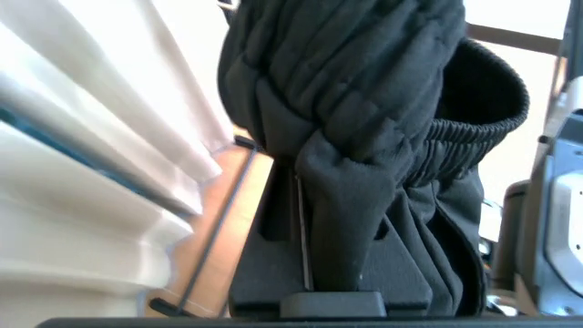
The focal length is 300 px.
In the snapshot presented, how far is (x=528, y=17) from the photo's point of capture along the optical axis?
1339 millimetres

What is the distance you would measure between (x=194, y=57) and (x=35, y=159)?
0.50m

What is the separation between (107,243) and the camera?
2.805 feet

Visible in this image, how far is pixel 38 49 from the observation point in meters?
0.52

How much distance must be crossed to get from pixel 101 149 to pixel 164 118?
0.702ft

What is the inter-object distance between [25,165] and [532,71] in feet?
6.34

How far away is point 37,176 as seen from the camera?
61.6 centimetres

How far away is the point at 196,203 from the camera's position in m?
1.23

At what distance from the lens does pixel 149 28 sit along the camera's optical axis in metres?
0.72

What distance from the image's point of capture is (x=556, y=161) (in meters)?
0.36

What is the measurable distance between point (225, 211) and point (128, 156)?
23.19 inches

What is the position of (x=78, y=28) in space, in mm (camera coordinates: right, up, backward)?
(-401, 260, -560)

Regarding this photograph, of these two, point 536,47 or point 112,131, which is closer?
point 112,131

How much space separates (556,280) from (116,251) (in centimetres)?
100.1

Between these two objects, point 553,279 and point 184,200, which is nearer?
point 553,279

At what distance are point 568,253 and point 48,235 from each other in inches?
36.27

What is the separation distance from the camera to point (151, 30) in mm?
728

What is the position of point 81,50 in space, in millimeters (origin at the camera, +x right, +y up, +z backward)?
(-411, 226, -581)

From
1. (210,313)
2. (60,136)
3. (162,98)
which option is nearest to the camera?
(60,136)

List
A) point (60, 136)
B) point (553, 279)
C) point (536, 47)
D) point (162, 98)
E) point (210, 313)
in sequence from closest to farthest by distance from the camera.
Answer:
point (553, 279)
point (60, 136)
point (162, 98)
point (210, 313)
point (536, 47)

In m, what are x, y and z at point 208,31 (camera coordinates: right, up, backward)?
(-0.258, 0.423, -0.938)

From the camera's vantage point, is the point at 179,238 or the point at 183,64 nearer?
the point at 183,64

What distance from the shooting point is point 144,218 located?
0.96 meters
